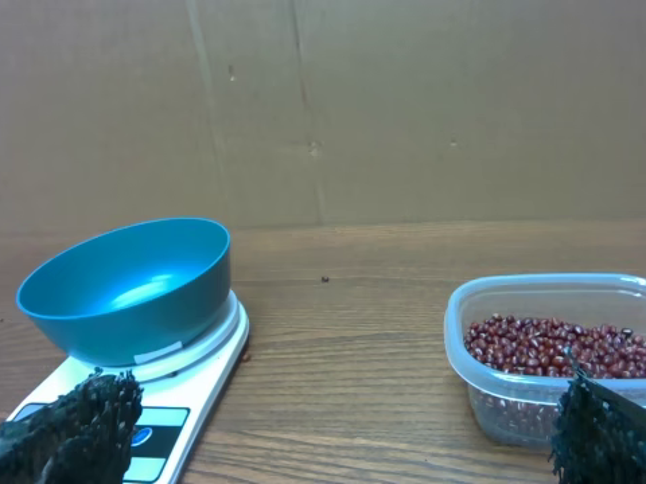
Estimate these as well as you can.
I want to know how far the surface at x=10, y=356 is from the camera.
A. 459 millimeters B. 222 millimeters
A. 459 millimeters
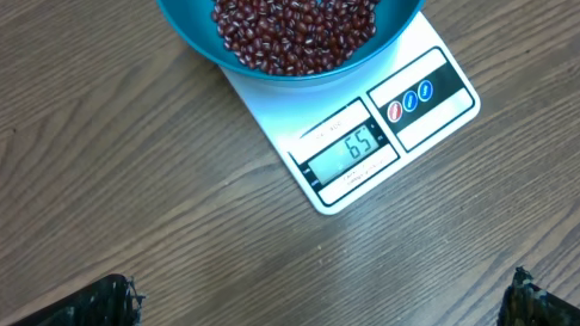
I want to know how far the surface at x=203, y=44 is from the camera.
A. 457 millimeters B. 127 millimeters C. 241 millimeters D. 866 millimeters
C. 241 millimeters
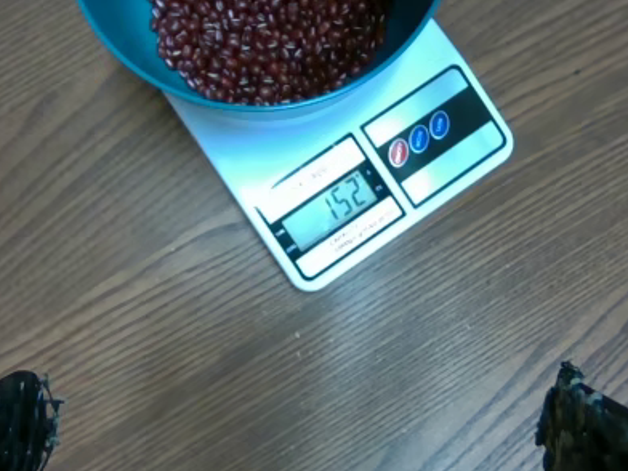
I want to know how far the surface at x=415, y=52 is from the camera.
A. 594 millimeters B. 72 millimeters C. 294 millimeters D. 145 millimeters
C. 294 millimeters
